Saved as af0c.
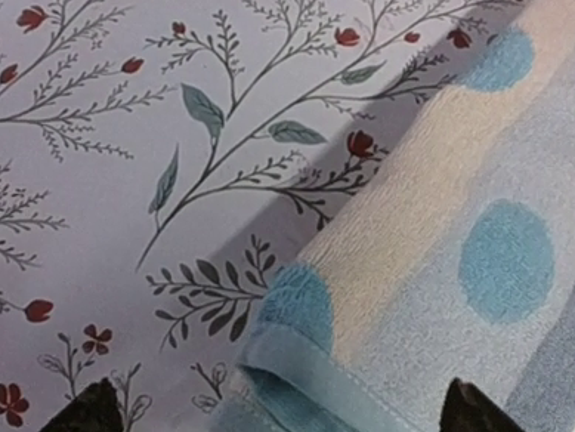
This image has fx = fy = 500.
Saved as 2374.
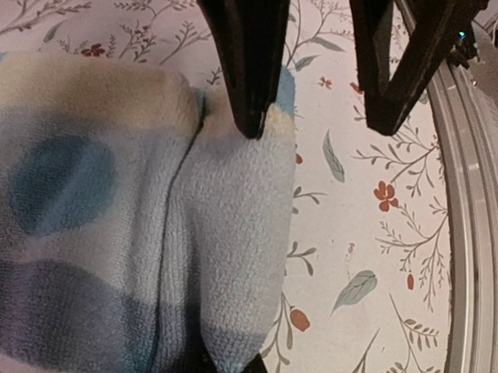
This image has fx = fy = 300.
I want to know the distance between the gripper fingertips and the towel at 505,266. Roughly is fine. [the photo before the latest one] 0.11 m
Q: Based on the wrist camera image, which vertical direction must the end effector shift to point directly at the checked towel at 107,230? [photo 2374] up
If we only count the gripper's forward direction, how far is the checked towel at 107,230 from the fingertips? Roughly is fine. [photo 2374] 0.02 m
